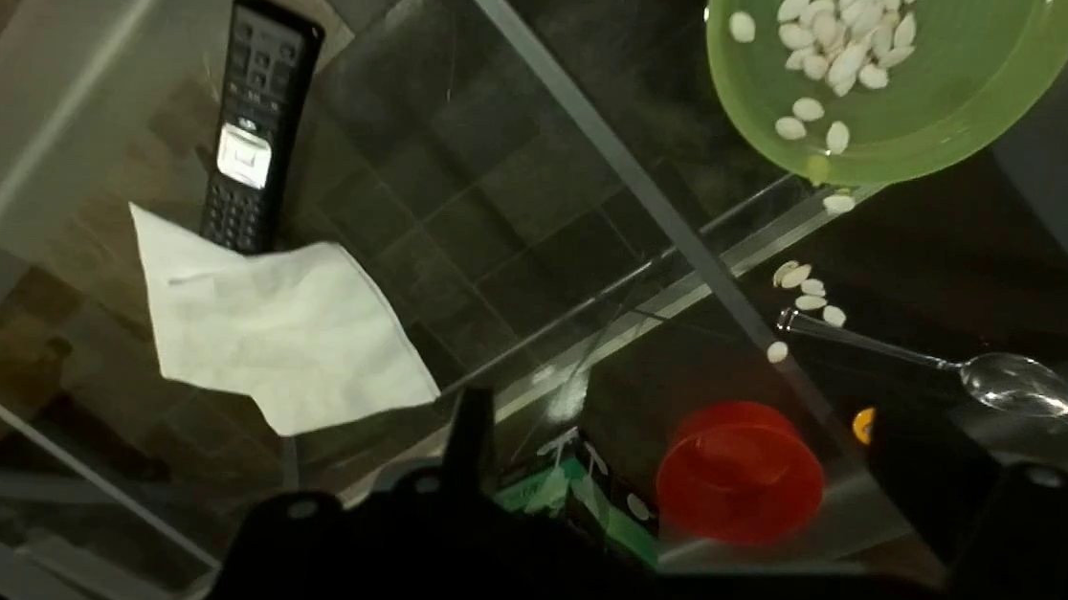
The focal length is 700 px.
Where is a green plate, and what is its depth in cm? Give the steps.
Pixel: (1000, 68)
Endpoints: (714, 85), (1051, 85)
Span in the image = 1051 - 714 = 337 px
Real span ≈ 17.5 cm
Depth = focal length × real span / span in the image = 700 × 17.5 / 337 = 36.4 cm
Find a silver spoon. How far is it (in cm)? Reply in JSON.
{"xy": [893, 347], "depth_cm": 49.6}
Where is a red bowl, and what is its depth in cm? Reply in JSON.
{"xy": [740, 474], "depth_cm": 56.4}
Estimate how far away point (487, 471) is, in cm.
14.0
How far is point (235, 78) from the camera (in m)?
0.42
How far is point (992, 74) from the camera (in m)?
0.37
